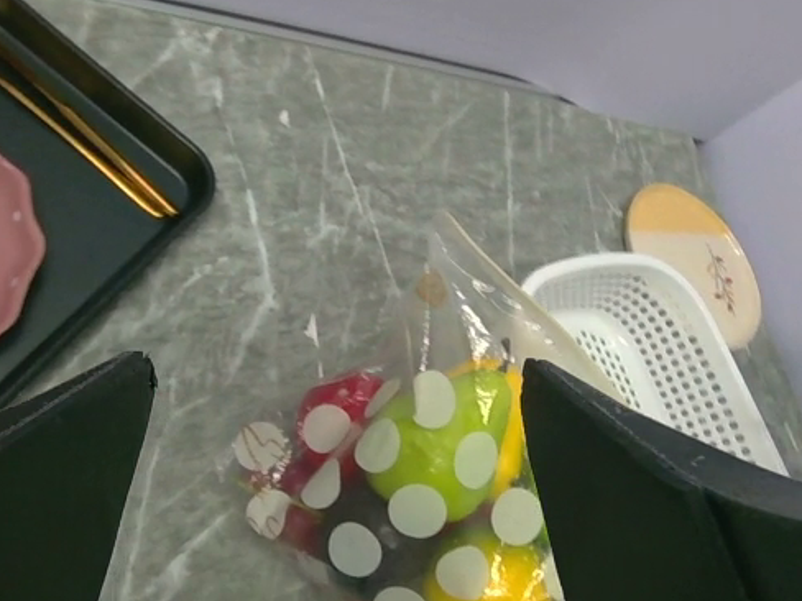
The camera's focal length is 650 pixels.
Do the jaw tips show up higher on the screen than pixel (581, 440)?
Yes
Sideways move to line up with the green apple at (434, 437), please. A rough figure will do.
Right by 4cm
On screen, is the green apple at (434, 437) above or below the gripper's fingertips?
Below
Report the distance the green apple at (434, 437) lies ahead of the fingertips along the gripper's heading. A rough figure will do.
Roughly 7cm
